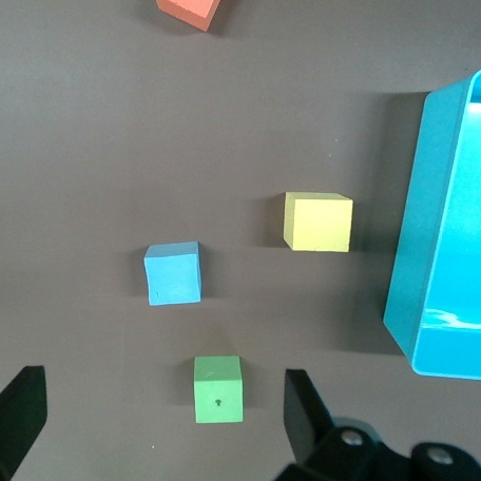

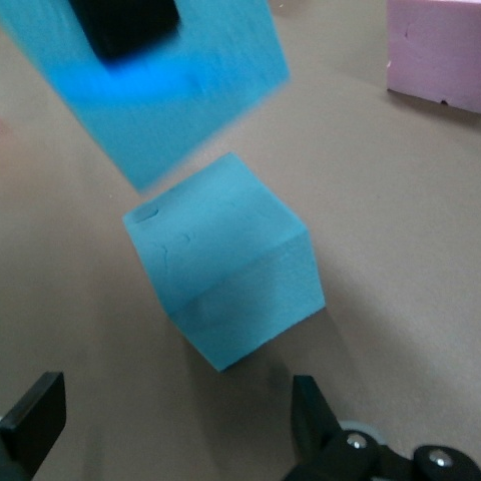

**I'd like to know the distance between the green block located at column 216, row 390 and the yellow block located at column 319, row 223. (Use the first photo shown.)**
24.3 cm

